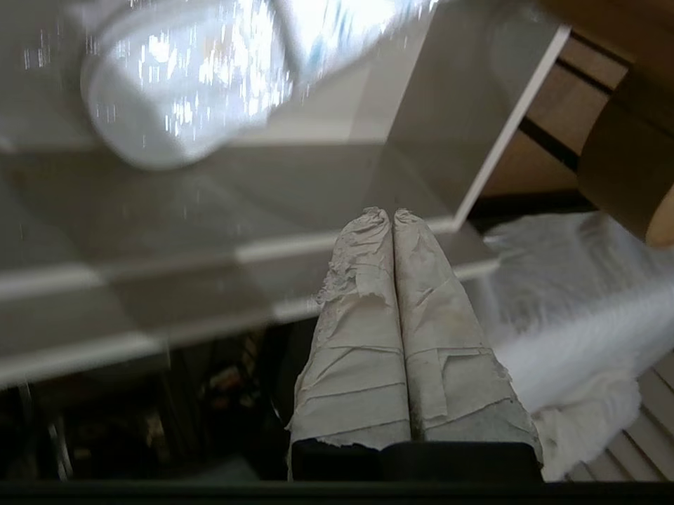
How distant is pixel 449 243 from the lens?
18.30 inches

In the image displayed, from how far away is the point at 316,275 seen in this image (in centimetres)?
38.2

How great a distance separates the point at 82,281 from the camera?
0.321 metres

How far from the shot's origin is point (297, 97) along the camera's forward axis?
473mm

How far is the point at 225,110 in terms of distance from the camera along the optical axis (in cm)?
40.6

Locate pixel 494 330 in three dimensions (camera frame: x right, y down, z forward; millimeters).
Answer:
(338, 166, 954)

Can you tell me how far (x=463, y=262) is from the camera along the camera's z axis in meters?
0.448

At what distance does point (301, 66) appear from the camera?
415 mm

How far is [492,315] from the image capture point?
98.3 centimetres

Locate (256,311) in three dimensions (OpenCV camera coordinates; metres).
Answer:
(-0.060, 0.044, 0.344)

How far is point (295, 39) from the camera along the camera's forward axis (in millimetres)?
394
